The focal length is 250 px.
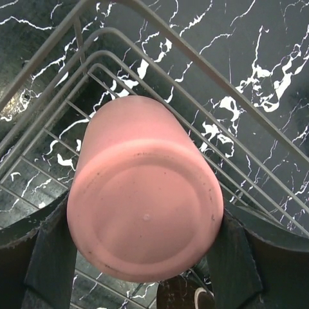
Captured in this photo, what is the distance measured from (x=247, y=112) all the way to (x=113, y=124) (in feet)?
0.659

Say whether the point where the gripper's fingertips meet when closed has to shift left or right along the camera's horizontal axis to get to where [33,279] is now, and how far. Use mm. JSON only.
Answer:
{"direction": "left", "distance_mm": 28}

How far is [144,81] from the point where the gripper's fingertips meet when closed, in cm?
13.2

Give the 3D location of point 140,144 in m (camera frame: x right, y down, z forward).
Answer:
(-0.005, -0.004, 0.096)

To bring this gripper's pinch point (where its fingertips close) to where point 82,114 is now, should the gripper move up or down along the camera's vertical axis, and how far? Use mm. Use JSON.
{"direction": "up", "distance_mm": 58}

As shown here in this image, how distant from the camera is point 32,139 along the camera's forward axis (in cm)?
22.7

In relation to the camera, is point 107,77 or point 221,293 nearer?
point 221,293

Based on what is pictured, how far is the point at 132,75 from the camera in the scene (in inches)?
9.47

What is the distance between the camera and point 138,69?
9.57 inches

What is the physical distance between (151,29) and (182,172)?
0.625 feet

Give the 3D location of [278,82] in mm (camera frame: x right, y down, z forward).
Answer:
(139, -80, 287)

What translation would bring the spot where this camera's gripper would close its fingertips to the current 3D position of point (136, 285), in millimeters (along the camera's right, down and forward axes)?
(-13, 126, 130)

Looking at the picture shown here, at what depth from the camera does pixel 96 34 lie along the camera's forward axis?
0.226 meters

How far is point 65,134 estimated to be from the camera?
23.4 cm

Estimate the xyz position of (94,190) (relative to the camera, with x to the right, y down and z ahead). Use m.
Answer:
(-0.023, 0.014, 0.096)

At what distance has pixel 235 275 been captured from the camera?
0.282 feet

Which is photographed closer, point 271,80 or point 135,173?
point 135,173

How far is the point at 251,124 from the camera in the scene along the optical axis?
286mm

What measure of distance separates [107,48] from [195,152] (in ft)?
0.562

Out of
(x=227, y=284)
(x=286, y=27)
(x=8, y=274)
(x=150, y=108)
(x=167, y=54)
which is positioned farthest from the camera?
(x=286, y=27)

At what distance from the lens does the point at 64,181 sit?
9.43 inches

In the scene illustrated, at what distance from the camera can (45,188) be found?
0.236 meters

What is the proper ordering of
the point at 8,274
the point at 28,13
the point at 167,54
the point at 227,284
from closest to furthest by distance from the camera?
the point at 8,274 → the point at 227,284 → the point at 28,13 → the point at 167,54

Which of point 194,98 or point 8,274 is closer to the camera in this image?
point 8,274

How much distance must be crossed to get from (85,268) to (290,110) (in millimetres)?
289

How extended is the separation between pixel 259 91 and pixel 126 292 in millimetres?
267

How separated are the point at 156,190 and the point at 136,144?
20 millimetres
